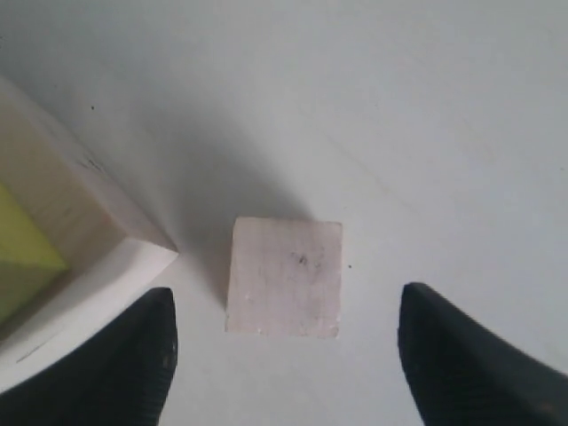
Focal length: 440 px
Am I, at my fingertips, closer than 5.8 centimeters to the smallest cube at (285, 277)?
yep
